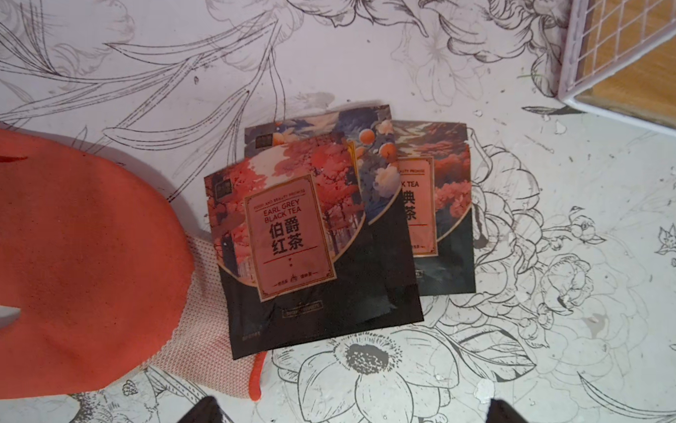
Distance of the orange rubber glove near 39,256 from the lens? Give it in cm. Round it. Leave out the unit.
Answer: 17
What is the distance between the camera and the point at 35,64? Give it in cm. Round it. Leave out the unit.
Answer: 19
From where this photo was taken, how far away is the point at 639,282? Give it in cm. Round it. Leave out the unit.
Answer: 18
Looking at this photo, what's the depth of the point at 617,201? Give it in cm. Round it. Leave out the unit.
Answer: 18
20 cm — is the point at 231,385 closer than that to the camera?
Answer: yes
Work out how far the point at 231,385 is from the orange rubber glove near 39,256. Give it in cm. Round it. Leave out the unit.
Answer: 11
